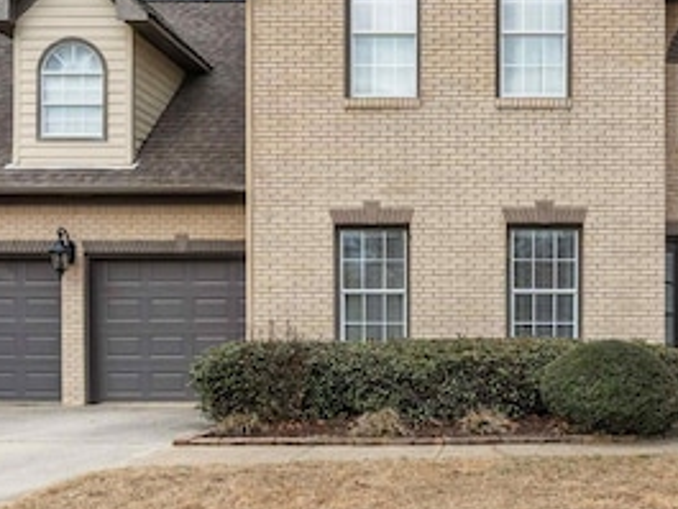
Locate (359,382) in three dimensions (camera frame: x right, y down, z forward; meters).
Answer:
(0.27, 1.46, 10.07)

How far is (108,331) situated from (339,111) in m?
5.13

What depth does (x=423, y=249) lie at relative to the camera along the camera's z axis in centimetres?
1099

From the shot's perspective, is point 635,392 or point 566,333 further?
point 566,333

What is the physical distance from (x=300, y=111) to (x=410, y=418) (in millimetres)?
4132

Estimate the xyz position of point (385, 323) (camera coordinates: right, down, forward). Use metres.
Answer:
(0.63, 0.89, 11.26)

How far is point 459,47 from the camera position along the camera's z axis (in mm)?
10719

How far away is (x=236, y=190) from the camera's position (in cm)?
1257

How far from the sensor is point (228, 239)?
42.8ft

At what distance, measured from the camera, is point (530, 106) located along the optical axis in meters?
10.6

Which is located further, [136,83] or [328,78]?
[136,83]

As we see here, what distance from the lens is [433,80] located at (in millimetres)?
10813

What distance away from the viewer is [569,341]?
393 inches

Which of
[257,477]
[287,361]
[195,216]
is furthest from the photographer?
[195,216]

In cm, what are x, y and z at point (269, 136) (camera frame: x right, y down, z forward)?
(-85, -153, 1126)

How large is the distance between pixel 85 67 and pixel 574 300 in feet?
26.3

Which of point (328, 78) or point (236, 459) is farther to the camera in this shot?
point (328, 78)

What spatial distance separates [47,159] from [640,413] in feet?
30.8

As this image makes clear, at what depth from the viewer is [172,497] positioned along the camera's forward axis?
743 cm

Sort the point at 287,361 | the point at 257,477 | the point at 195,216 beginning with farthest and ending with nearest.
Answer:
the point at 195,216
the point at 287,361
the point at 257,477

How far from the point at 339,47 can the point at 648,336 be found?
5.42m

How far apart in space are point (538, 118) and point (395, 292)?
292 cm

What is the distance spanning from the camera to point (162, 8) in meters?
17.3
